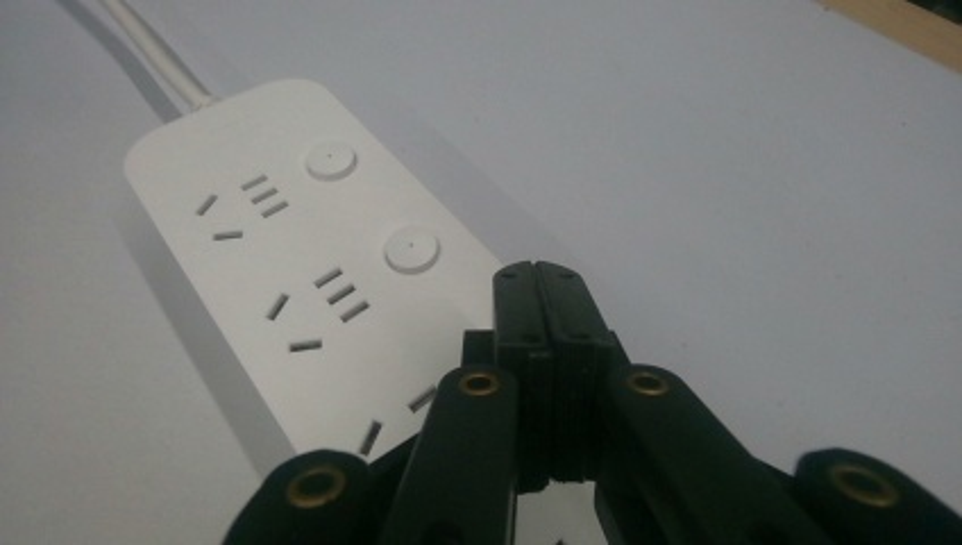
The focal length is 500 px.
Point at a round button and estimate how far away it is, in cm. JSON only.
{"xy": [411, 248], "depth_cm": 13.4}
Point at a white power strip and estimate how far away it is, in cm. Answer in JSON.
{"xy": [318, 273], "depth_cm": 13.0}
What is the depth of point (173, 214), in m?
0.138
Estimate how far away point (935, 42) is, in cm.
27.9
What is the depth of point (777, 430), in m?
0.146
